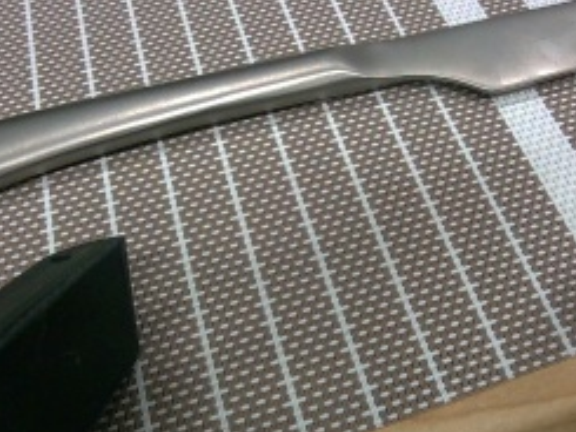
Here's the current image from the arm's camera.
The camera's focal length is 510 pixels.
> Which is more close to camera, the steel knife seen at (248, 90) or the spot at (50, 405)? Answer in JSON.
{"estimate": "spot at (50, 405)"}
> depth from camera for the striped placemat seen at (367, 266)
(Unit: millimeters) Answer in JSON.
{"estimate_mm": 100}
> depth of the spot at (414, 118)
(Unit: millimeters) Answer in JSON.
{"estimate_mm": 116}
> what is distance of the spot at (309, 102) to the camera
(Unit: millimeters) Answer in JSON.
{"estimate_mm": 120}
> Between the spot at (50, 405) and the steel knife seen at (248, 90), what's the distance (millimeters)? Answer in JSON.
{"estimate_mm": 75}
